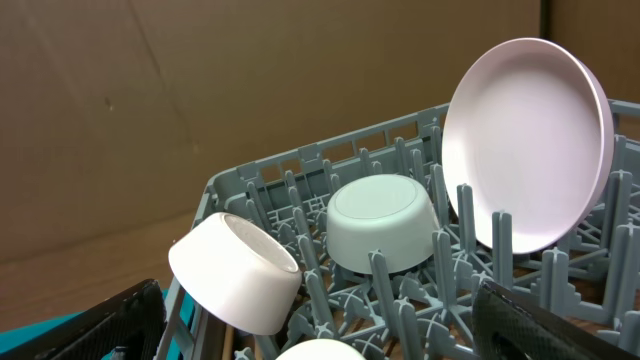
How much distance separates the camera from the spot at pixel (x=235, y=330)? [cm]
32.1 centimeters
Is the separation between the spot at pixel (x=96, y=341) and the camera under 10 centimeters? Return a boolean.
True
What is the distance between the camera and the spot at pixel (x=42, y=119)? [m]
0.533 meters
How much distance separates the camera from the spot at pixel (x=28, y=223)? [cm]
60.6 centimeters
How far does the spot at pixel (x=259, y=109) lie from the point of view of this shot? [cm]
56.7 centimeters
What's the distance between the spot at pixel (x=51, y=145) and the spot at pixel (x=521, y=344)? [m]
0.701 meters
